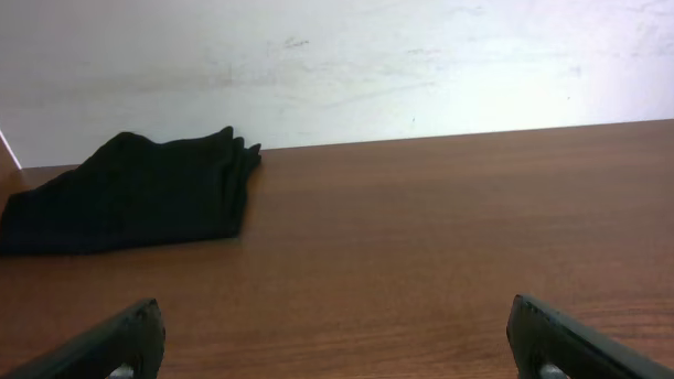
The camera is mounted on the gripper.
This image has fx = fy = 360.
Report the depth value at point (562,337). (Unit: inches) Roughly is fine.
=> about 3 inches
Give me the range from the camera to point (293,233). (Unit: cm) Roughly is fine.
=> about 42 centimetres
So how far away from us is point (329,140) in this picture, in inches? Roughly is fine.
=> about 25 inches
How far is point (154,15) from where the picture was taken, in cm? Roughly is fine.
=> about 53 centimetres
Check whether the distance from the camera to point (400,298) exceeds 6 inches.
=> yep
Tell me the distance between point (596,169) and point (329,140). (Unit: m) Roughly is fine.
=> about 0.40 metres
